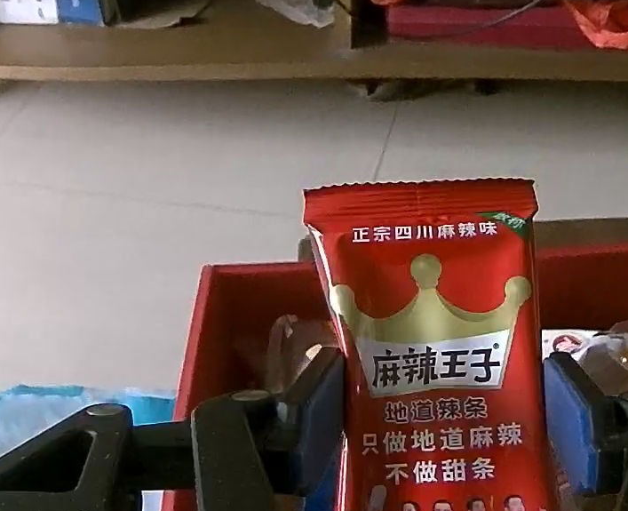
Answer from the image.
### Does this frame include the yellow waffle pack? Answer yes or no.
No

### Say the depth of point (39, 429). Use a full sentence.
The estimated depth of point (39, 429) from the camera is 28.0 centimetres.

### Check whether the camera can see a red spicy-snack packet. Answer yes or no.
Yes

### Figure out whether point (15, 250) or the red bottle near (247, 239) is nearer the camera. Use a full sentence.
I don't see any red bottle in this image.

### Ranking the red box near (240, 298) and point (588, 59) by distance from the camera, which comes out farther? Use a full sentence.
Seen from the camera, of the red box near (240, 298) and point (588, 59) the further one is point (588, 59).

